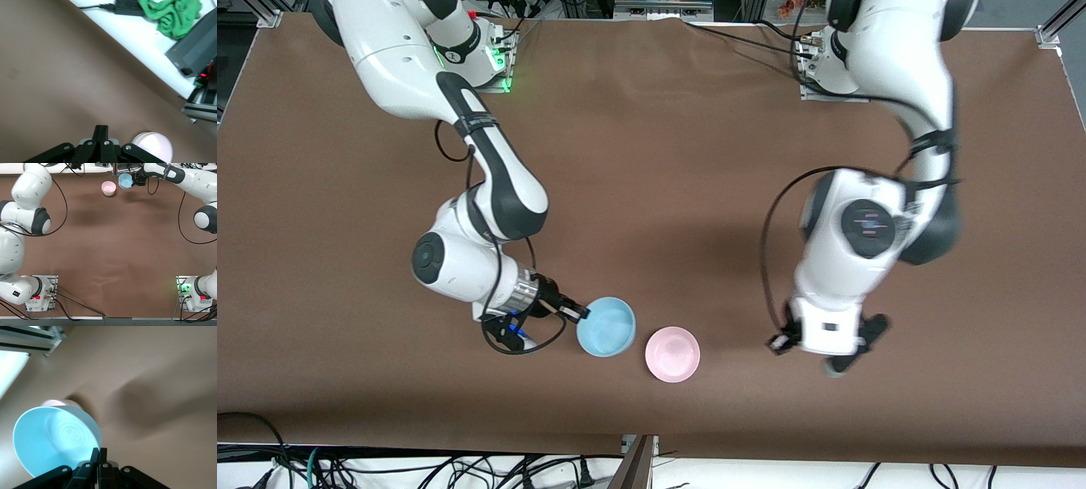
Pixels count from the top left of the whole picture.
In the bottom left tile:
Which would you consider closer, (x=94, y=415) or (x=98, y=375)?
(x=98, y=375)

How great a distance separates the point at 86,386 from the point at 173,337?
207 mm

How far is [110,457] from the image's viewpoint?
1.136ft

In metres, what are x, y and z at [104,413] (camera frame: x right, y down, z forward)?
(-0.012, 0.013, 0.320)

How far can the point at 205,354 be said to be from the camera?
7.83 inches

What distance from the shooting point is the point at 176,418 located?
0.24 metres

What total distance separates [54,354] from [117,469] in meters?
0.34

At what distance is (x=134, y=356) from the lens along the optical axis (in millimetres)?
249

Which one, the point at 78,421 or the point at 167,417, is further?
the point at 167,417

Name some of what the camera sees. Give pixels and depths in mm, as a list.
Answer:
- blue bowl [56,442]: 202 mm

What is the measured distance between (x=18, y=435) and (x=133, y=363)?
22.1cm

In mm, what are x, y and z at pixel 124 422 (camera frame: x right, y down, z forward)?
(35, 34, 299)

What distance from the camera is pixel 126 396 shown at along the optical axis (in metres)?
0.28

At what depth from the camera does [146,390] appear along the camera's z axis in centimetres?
25.6

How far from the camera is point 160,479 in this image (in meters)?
0.29

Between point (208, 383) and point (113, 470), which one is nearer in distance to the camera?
point (113, 470)

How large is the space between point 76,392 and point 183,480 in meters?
0.32

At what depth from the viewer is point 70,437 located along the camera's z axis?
196 mm
